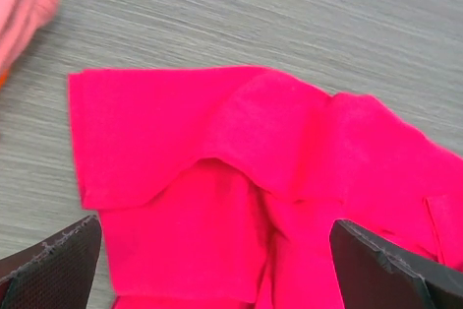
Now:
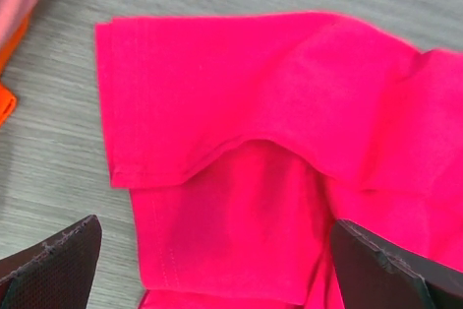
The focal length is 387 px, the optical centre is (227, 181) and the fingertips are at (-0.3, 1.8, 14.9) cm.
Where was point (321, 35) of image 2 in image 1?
[254, 83]
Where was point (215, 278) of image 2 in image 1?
[178, 283]
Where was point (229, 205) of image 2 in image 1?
[186, 219]
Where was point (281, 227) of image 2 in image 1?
[231, 236]
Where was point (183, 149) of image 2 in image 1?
[145, 173]
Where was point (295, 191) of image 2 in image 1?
[240, 206]
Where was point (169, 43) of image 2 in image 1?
[131, 89]
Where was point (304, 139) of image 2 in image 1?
[245, 159]
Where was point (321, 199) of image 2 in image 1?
[263, 213]
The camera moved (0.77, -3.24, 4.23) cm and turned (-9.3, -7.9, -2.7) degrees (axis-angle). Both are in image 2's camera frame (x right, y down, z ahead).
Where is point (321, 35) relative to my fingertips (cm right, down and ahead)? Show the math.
In image 1: (254, 83)
Lens distortion: small
Corrected for the turn = (254, 83) rotated by (9.3, 7.9, 2.7) degrees = (318, 13)
Shift in y = 13 − 35 = -22 px
Pixels from centre = 13 − 181 = -168 px
Depth = (focal length × move down − pixels from centre × move ahead) / shift = (387 × (-3.24) − (-168) × 4.23) / (-22) = (-1253.88 − (-710.64)) / (-22) = -543.24 / (-22) = 24.7 cm
Right of the camera = (x − centre x) × depth / focal length = (321 − 227) × 24.7 / 387 = 6.0 cm
Down from the camera = (y − centre y) × depth / focal length = (35 − 181) × 24.7 / 387 = -9.3 cm
From the fingertips = (right, down, depth) − fingertips = (6.0, -9.3, 24.7) − (-0.3, 1.8, 14.9) = (6.3, -11.1, 9.8) cm
Would closing now pinch that exact spot? no
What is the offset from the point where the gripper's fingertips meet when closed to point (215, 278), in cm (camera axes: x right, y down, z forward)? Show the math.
In image 1: (178, 283)
Lens distortion: small
Corrected for the turn = (178, 283) rotated by (9.3, 7.9, 2.7) degrees = (229, 216)
Shift in y = 216 − 278 = -62 px
Pixels from centre = 216 − 181 = 35 px
Depth = (focal length × move down − pixels from centre × move ahead) / shift = (387 × (-3.24) − 35 × 4.23) / (-62) = (-1253.88 − 148.05) / (-62) = -1401.93 / (-62) = 22.6 cm
Right of the camera = (x − centre x) × depth / focal length = (215 − 227) × 22.6 / 387 = -0.7 cm
Down from the camera = (y − centre y) × depth / focal length = (278 − 181) × 22.6 / 387 = 5.7 cm
From the fingertips = (right, down, depth) − fingertips = (-0.7, 5.7, 22.6) − (-0.3, 1.8, 14.9) = (-0.4, 3.9, 7.7) cm
Would closing now pinch that exact spot? no
